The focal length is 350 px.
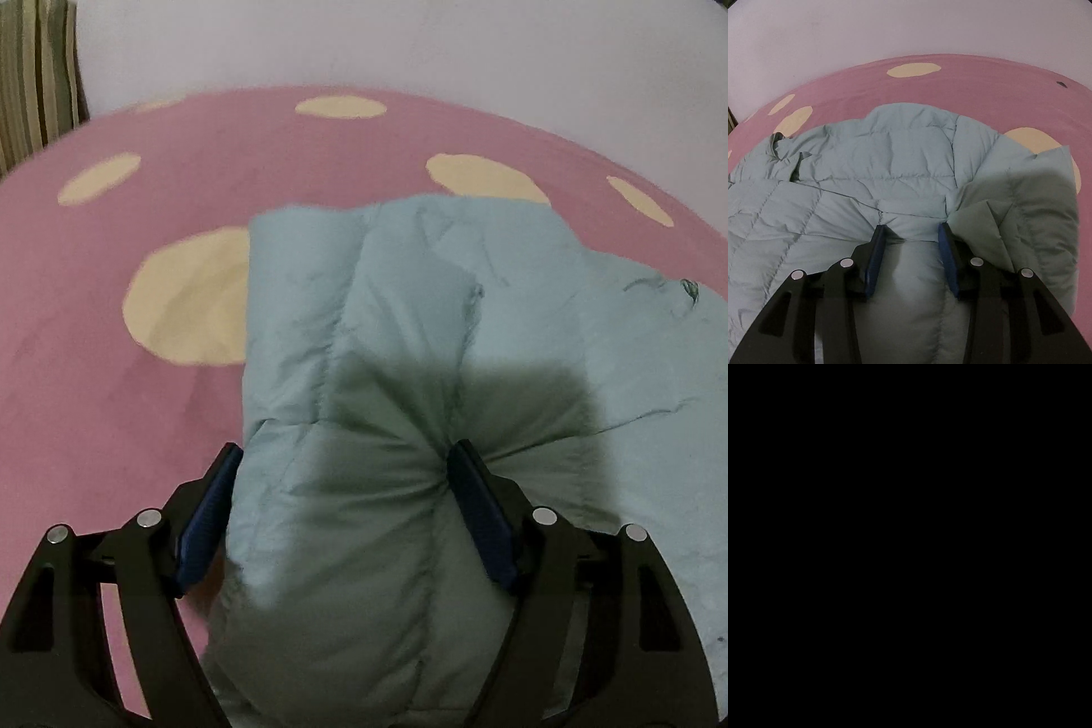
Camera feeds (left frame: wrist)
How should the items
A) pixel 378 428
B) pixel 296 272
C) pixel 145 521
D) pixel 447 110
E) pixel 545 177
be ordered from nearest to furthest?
1. pixel 145 521
2. pixel 378 428
3. pixel 296 272
4. pixel 545 177
5. pixel 447 110

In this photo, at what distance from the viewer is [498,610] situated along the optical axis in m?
0.07

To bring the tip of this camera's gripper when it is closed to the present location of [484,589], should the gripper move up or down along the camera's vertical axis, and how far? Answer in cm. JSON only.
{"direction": "down", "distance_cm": 2.4}

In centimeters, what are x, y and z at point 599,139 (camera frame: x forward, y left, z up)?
(36.8, -38.7, 36.4)

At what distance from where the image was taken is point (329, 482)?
0.08m

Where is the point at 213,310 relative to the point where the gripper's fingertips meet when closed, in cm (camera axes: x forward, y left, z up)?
(0.7, 5.9, 6.0)

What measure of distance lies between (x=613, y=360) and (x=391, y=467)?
11.7 cm

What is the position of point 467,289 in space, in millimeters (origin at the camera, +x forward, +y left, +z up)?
(133, -42, 31)

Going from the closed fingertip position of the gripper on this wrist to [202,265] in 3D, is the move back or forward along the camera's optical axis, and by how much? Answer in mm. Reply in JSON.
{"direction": "forward", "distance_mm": 23}

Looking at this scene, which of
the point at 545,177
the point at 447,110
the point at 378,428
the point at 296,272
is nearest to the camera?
the point at 378,428

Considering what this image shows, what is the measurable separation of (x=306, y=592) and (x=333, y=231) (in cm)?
12.4

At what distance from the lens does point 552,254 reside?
6.07 inches

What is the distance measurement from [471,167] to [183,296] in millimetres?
249

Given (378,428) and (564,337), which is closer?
(378,428)

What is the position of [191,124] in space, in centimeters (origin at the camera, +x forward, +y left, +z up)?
(29.6, 20.0, 28.6)

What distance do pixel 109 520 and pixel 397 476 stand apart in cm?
9.7

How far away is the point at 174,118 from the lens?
324 mm

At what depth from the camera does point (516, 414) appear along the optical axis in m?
0.11

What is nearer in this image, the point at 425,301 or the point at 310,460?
the point at 310,460

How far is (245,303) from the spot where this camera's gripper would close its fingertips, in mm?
78

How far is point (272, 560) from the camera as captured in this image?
0.07 metres

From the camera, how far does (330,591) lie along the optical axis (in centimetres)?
7.0

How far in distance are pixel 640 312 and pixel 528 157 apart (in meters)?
0.24

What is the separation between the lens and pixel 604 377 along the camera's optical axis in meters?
0.12

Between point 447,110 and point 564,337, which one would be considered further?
point 447,110

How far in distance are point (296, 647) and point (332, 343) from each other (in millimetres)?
86

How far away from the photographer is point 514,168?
0.26 meters
